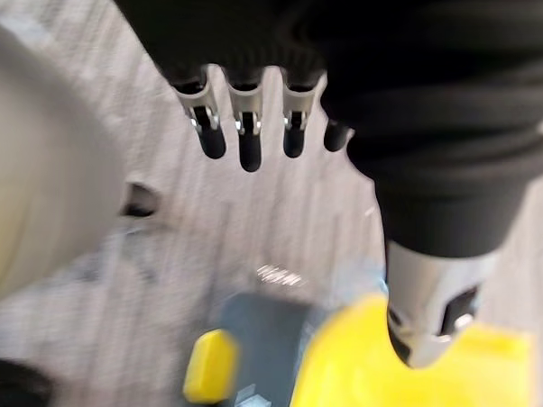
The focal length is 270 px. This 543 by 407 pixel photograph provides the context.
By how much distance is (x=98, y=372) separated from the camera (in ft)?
1.47

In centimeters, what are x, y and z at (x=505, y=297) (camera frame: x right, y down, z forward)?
(87.5, 35.2, 97.8)

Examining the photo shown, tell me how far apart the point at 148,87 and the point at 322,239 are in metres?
0.51

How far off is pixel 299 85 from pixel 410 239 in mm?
86

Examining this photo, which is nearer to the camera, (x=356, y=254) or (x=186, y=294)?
(x=186, y=294)

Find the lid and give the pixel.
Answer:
(407, 377)

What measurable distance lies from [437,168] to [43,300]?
1.880 feet

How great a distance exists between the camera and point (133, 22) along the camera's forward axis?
0.07m

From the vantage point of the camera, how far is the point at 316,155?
28.23 inches

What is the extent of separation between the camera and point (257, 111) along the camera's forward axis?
0.510ft

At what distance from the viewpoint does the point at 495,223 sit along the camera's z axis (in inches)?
2.42

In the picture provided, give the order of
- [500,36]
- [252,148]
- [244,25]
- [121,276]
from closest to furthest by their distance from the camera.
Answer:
[500,36] → [244,25] → [252,148] → [121,276]

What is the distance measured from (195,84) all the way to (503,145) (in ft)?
0.31

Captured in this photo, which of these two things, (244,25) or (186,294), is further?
(186,294)

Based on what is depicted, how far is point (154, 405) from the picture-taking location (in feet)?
1.55

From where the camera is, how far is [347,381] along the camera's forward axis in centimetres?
18.0

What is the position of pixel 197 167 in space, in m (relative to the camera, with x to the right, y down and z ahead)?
(-0.156, -0.075, 0.582)

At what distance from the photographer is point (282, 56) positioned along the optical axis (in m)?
0.07
